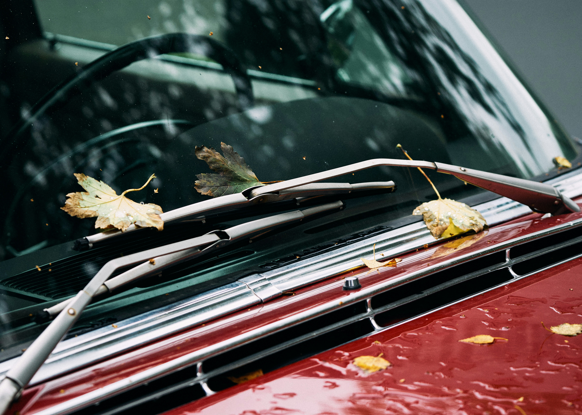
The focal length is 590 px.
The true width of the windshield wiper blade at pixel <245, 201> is 1.9 cm.
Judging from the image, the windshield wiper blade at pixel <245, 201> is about 37.2 cm long.
